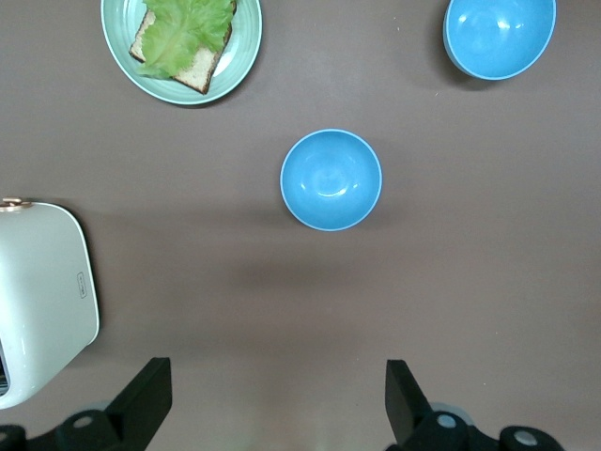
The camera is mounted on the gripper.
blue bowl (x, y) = (331,179)
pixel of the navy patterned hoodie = not in the image
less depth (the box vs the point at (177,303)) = can't see any box
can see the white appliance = true
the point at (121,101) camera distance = 49.9 cm
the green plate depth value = 47.9 cm
